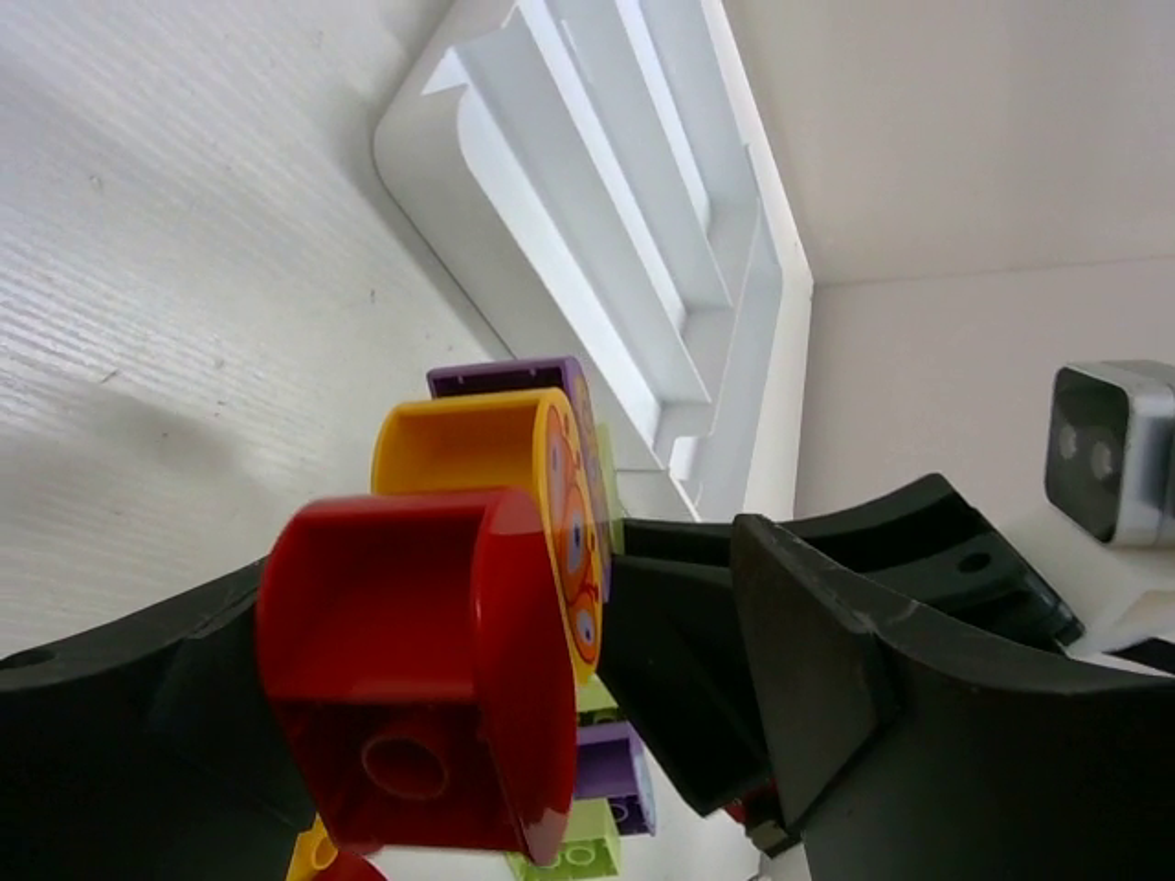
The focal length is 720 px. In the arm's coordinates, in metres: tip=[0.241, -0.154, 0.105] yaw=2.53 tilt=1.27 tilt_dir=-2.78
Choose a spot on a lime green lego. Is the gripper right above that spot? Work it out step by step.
Lime green lego: pixel (590, 854)
Where the gripper would land: (236, 515)
Offset right in the image ≈ 0.155 m
Offset up in the image ≈ -0.161 m
Image right, in the arm's axes = (cos(yaw), sin(yaw)) = (cos(2.53), sin(2.53)) = (-0.819, 0.574)
Image up, in the arm's axes = (-sin(yaw), cos(yaw)) = (-0.574, -0.819)
Move = offset right × image right + offset up × image up = 0.155 × (-0.819, 0.574) + (-0.161) × (-0.574, -0.819) = (-0.035, 0.221) m
Target = tip + move = (0.241, -0.154) + (-0.035, 0.221) = (0.206, 0.067) m
Distance to move = √((-0.035)² + 0.221²) = 0.224 m
Lined up (within 0.02 m)? 0.224 ≥ 0.02, so no
